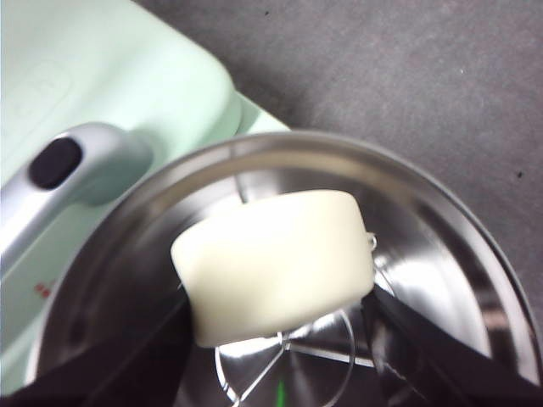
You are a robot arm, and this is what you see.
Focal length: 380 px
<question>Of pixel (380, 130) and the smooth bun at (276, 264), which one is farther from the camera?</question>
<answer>pixel (380, 130)</answer>
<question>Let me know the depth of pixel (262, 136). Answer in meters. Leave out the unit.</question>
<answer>0.131</answer>
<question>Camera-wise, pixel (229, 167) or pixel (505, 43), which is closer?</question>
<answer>pixel (229, 167)</answer>
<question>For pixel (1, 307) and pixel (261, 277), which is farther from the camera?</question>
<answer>pixel (1, 307)</answer>
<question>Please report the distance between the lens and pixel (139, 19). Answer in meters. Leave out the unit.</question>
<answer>0.203</answer>
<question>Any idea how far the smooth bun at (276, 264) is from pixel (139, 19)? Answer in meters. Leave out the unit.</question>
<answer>0.172</answer>
